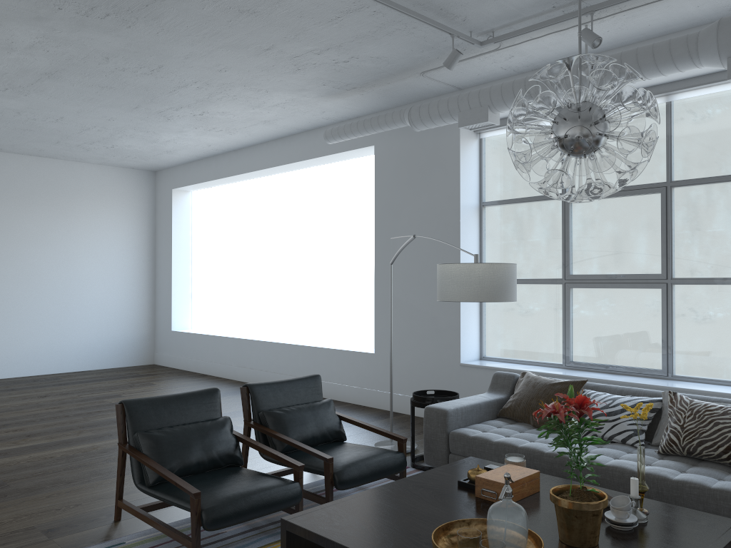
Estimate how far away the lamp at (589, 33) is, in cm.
414.9
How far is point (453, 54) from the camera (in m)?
4.494
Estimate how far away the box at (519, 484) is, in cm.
288.0
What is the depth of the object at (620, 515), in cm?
249.5
